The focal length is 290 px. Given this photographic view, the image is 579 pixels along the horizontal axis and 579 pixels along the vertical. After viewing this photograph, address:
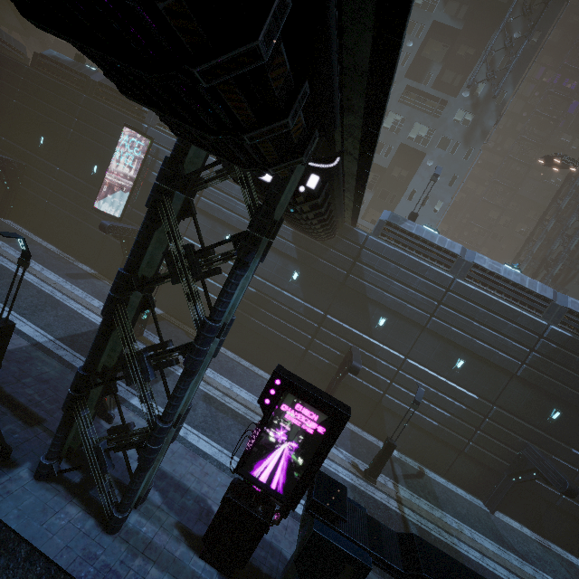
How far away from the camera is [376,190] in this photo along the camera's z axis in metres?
36.4

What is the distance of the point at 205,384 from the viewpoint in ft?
53.8

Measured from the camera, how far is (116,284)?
7.25 m

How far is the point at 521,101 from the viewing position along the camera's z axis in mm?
50250

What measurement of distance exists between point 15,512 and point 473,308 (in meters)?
21.8

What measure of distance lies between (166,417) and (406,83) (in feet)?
124

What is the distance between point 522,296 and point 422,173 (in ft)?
60.3

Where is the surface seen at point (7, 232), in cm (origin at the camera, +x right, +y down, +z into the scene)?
(-840, -168, 862)

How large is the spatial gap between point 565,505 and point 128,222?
35.1 meters

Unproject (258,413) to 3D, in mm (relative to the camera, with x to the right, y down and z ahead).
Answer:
(-1737, 6922, 16109)

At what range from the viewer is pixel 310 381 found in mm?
20625

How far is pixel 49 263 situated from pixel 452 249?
2779 cm

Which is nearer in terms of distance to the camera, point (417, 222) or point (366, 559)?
point (366, 559)

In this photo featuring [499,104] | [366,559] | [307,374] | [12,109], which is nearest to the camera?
[366,559]

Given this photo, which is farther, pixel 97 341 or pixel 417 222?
pixel 417 222

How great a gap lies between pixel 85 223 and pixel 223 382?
1729 cm

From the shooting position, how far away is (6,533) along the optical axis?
709cm

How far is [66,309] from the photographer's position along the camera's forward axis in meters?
16.5

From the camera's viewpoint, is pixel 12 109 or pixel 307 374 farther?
pixel 12 109

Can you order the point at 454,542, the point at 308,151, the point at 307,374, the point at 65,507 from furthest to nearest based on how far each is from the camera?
the point at 307,374
the point at 454,542
the point at 65,507
the point at 308,151

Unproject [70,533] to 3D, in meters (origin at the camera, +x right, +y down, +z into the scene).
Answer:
(-5.70, 6.34, 7.53)

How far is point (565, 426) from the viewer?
58.3 ft

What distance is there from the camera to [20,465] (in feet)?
27.5
